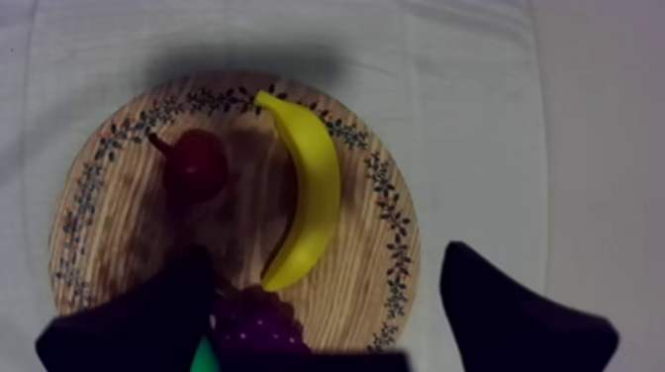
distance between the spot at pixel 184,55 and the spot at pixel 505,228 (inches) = 14.0
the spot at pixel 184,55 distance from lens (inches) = 10.4
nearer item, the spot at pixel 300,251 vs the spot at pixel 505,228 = spot at pixel 300,251
